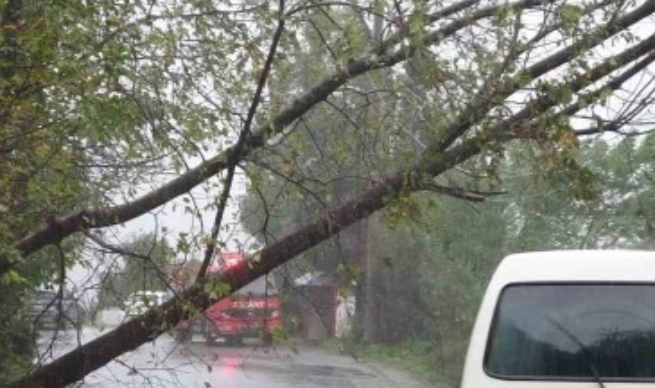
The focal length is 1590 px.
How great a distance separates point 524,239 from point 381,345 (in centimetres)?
806

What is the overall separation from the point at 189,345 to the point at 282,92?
3.27m

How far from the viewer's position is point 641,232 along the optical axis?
3983 centimetres

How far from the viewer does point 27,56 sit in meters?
16.1

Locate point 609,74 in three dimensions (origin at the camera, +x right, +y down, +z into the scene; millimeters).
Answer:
(3011, -1273, 17086)

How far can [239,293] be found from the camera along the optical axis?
18.9 metres

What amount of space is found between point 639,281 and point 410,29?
774cm

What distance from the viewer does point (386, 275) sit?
2031 inches

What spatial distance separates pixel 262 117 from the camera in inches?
728

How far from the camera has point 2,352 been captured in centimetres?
2110

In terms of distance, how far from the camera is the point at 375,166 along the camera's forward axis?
18914 mm

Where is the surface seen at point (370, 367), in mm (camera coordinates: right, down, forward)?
(1154, 4635, 42467)

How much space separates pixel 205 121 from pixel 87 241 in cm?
266

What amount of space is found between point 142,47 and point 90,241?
311cm

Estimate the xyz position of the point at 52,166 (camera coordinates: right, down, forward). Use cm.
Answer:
(-281, -28, 1634)

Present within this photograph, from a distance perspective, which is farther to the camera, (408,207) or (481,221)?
(481,221)

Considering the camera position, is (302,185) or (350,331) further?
(350,331)

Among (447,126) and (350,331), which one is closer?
(447,126)

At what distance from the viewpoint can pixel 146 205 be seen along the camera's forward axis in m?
18.7

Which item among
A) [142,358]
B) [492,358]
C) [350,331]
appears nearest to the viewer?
[492,358]

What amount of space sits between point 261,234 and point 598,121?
4.31m

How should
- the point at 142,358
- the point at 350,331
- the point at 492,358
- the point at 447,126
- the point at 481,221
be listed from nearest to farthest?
1. the point at 492,358
2. the point at 447,126
3. the point at 142,358
4. the point at 481,221
5. the point at 350,331

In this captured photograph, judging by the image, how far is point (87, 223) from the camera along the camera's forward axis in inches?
718
